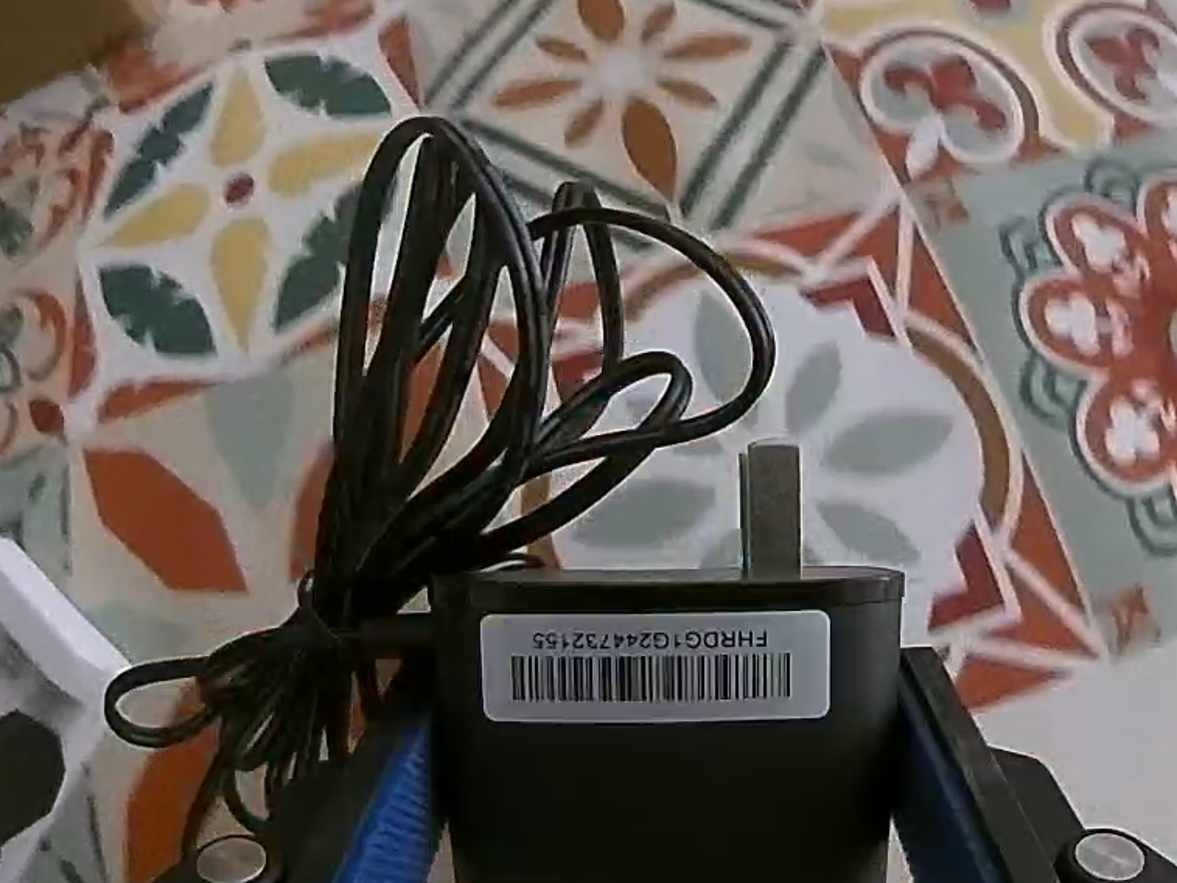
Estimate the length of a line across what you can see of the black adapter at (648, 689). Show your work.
Actual span ~ 5.0 cm
Endpoints: (438, 695), (896, 684)
Span in pixels = sqrt((896 - 438)**2 + (695 - 684)**2) = 458 px
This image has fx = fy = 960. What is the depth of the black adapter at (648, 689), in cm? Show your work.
Distance from the camera = focal length * actual span / span in pixels = 960 * 5.0 / 458 = 10.5 cm
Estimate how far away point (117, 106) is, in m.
0.22
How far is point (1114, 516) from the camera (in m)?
0.16
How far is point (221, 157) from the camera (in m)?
0.20
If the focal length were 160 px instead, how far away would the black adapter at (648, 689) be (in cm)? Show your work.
Distance from the camera = focal length * actual span / span in pixels = 160 * 5.0 / 458 = 1.7 cm
